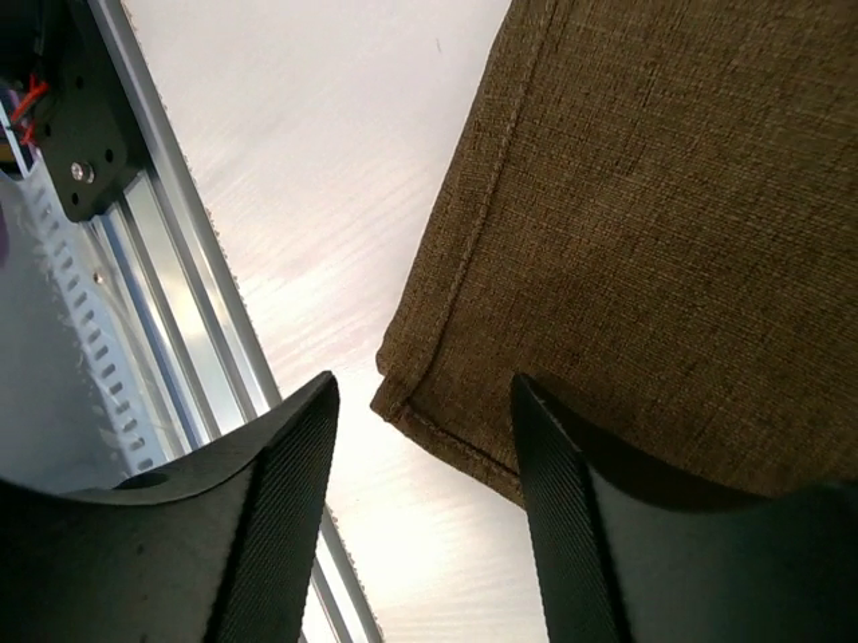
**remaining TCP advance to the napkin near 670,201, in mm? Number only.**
22

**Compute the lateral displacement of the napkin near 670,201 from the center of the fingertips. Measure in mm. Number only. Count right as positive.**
61

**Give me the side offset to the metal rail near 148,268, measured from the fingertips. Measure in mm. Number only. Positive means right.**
-134

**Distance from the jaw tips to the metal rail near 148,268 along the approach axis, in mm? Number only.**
99

